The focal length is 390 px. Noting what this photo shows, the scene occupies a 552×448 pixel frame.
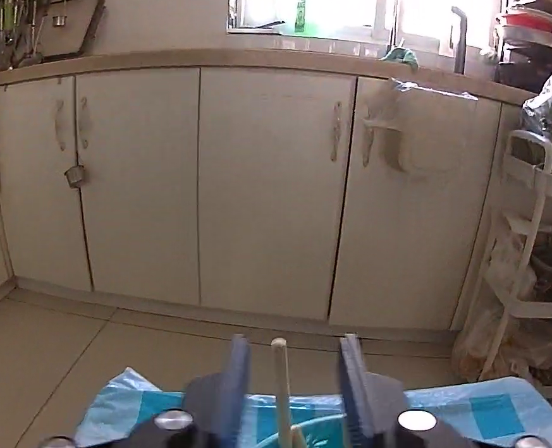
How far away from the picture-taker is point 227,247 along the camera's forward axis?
1.019 m

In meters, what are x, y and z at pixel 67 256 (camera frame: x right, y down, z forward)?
(-0.654, 0.092, 1.093)

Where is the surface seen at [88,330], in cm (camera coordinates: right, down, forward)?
(-57.0, 31.3, 105.3)

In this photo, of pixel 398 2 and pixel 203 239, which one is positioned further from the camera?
pixel 398 2

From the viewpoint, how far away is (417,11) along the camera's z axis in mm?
1255

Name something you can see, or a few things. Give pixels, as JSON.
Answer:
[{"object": "wooden chopstick", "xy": [286, 418]}]

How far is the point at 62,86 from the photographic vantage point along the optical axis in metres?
0.901

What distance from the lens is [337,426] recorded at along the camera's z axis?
0.514 feet

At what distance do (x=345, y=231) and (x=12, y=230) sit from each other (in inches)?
41.60

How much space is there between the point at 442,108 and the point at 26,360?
1.215m

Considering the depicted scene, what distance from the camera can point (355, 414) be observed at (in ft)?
0.266

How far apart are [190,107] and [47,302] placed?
2.716 ft

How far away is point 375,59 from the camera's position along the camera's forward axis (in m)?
0.813

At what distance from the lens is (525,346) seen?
79.8 cm

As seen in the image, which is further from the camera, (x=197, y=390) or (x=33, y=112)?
(x=33, y=112)

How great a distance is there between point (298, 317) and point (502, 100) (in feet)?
2.625

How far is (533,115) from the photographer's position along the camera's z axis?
0.668 meters
